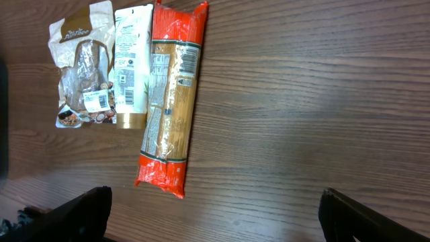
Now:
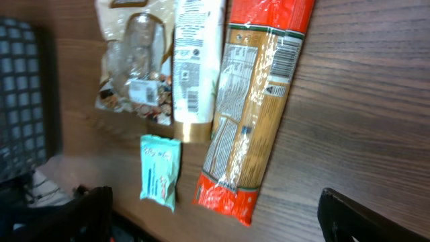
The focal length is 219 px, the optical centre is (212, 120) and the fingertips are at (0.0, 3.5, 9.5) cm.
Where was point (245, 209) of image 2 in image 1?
[176, 179]
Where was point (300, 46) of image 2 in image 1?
[199, 53]
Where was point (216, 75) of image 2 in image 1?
[147, 79]
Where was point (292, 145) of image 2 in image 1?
[205, 123]
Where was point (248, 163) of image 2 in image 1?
[172, 138]
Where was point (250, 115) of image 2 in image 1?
[169, 100]
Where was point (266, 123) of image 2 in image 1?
[182, 106]
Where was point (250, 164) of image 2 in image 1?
[174, 139]
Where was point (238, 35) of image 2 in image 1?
[157, 47]
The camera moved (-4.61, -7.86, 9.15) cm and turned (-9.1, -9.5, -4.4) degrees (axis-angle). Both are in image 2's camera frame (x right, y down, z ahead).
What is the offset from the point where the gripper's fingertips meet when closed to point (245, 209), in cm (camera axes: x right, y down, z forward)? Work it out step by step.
Match in image 1: (176, 179)
Lens distortion: small
With the camera's turn undone = (176, 179) rotated by (9.1, 9.5, 4.4) degrees = (210, 141)
Parallax in y = 141 - 209 = -68 px
Pixels from centre = 141 - 120 = 21 px
Depth = (focal length × move down - pixels from centre × move ahead) / parallax = (219 × (-7.86) - 21 × 9.15) / (-68) = (-1721.34 - 192.15) / (-68) = -1913.49 / (-68) = 28.1 cm
Right of the camera = (x - centre x) × depth / focal length = (245 - 212) × 28.1 / 219 = 4.2 cm
Down from the camera = (y - centre y) × depth / focal length = (209 - 120) × 28.1 / 219 = 11.4 cm
From the fingertips = (right, down, depth) - fingertips = (4.2, 11.4, 28.1) - (0.0, 3.5, 9.5) = (4.2, 7.9, 18.6) cm
Would closing now pinch that exact spot? no
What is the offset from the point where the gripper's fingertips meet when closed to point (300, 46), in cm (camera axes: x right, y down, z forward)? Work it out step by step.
Match in image 1: (199, 53)
Lens distortion: small
With the camera's turn undone = (199, 53) rotated by (9.1, 9.5, 4.4) degrees = (243, 13)
Parallax in x = 243 - 300 = -57 px
Pixels from centre = 243 - 212 = 31 px
Depth = (focal length × move right - pixels from centre × move ahead) / parallax = (219 × (-4.61) - 31 × 9.15) / (-57) = (-1009.59 - 283.65) / (-57) = -1293.24 / (-57) = 22.7 cm
Right of the camera = (x - centre x) × depth / focal length = (300 - 212) × 22.7 / 219 = 9.1 cm
Down from the camera = (y - centre y) × depth / focal length = (46 - 120) × 22.7 / 219 = -7.7 cm
From the fingertips = (right, down, depth) - fingertips = (9.1, -7.7, 22.7) - (0.0, 3.5, 9.5) = (9.1, -11.2, 13.2) cm
Would closing now pinch that exact spot? no
